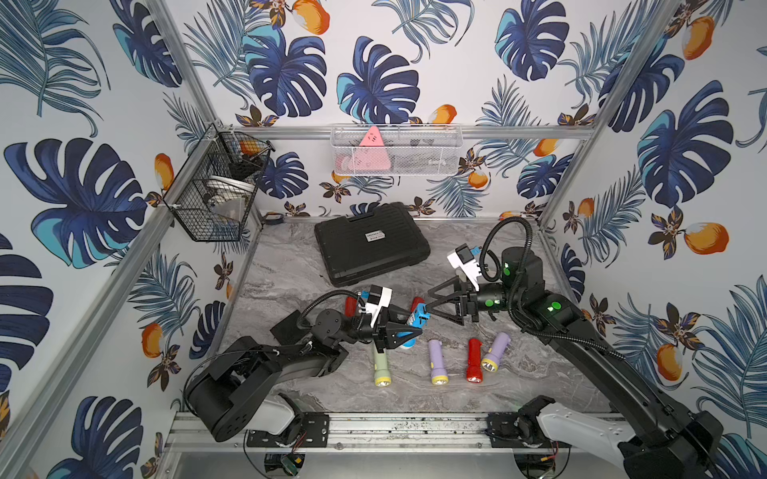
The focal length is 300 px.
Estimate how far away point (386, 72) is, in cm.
82.8
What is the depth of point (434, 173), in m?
0.94
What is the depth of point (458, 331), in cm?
93.7
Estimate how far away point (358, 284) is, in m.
1.04
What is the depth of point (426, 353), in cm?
88.2
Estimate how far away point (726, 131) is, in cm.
58.2
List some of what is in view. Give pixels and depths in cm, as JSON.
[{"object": "red flashlight front", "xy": [475, 373], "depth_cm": 82.3}, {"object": "pink triangle item", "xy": [371, 155], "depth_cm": 91.2}, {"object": "aluminium base rail", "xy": [350, 432], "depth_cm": 77.2}, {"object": "dark tape roll", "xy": [274, 218], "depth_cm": 123.1}, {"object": "small black box", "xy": [280, 331], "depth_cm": 89.7}, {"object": "black plastic tool case", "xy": [356, 247], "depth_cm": 106.8}]
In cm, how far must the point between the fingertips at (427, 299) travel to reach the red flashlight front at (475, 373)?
33.0
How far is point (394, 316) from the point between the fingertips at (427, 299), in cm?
9.2
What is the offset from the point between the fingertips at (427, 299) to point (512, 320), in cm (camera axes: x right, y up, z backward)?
14.4, -2.4, 9.4
